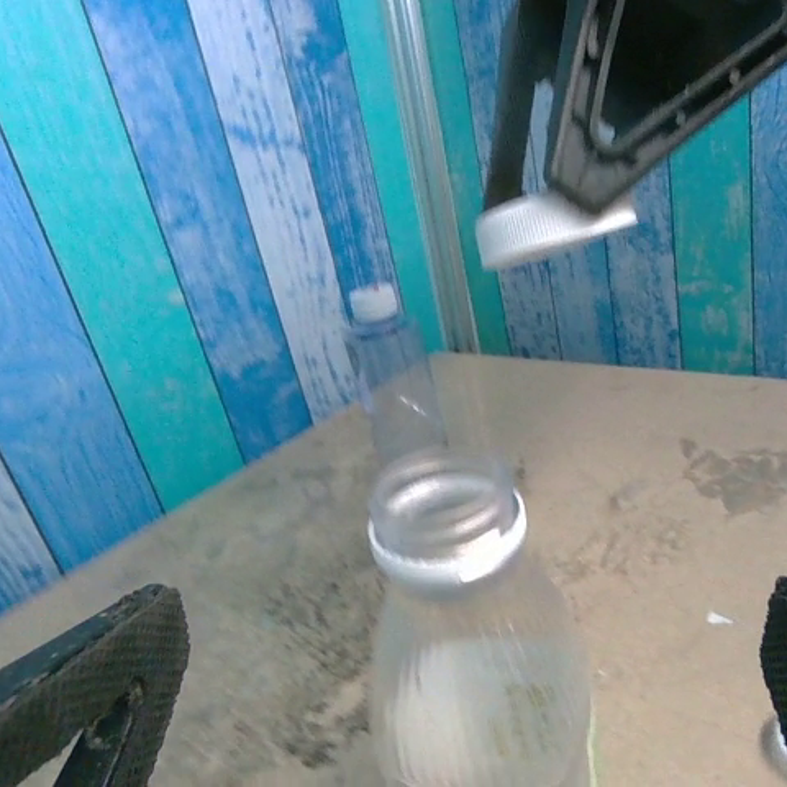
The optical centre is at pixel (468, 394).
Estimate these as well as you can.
I'm trying to figure out where the bottle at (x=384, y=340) is compared to the tips of the gripper fingers. Can you give me x, y, z in inches? The axes follow the camera: x right, y down, z forward. Answer: (-2.4, -2.8, 14.0)
